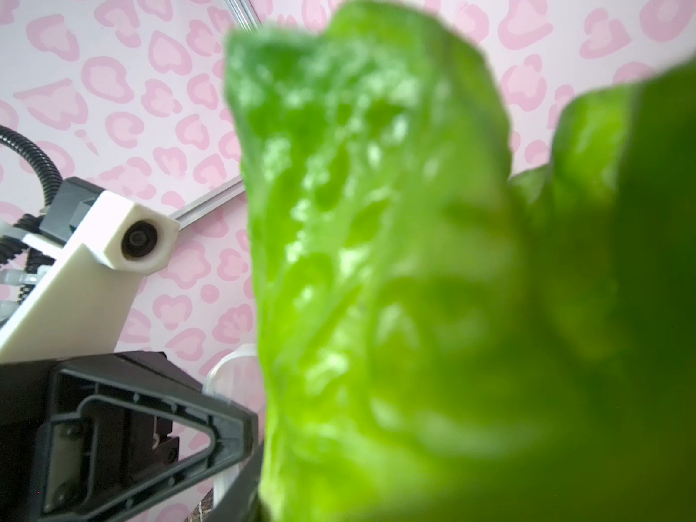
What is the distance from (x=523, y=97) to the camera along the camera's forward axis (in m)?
0.401

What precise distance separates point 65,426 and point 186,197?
0.539m

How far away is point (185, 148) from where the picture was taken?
590 mm

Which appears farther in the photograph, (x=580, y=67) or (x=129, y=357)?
(x=580, y=67)

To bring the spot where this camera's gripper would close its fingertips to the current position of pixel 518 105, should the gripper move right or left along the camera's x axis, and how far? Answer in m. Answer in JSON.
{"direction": "right", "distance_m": 0.244}

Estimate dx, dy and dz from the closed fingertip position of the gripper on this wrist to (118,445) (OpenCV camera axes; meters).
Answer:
(-0.103, 0.025, 0.038)

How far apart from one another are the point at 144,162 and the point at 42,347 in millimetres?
522

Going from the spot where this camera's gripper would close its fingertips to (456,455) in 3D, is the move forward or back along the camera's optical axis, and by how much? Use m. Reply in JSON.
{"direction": "back", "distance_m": 0.045}

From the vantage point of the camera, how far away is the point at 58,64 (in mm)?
495

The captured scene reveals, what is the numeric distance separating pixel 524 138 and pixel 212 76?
23.90 inches

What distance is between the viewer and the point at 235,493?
65mm

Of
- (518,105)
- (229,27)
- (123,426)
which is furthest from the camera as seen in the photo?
(229,27)

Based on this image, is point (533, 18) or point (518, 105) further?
point (518, 105)

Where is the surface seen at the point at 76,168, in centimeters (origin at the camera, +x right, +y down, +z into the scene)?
(-44.2, -14.3, 50.2)

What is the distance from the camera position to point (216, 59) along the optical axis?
2.057 ft

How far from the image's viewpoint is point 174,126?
0.581 m

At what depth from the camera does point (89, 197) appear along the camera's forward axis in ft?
0.468

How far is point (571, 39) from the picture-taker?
0.338 metres

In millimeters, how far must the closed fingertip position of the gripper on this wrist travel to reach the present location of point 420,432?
51

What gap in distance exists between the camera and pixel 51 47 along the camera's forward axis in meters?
0.491

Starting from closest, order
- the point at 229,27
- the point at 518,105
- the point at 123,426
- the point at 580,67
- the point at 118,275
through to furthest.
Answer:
1. the point at 123,426
2. the point at 118,275
3. the point at 580,67
4. the point at 518,105
5. the point at 229,27

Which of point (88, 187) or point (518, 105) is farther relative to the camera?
point (518, 105)

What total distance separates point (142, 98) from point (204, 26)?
19.9 cm

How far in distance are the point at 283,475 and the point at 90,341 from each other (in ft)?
0.486

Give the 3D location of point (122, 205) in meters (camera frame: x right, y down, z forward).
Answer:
(-0.106, -0.025, 0.144)

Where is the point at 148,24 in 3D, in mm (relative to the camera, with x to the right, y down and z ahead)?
(-366, -411, 562)

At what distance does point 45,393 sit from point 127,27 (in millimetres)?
669
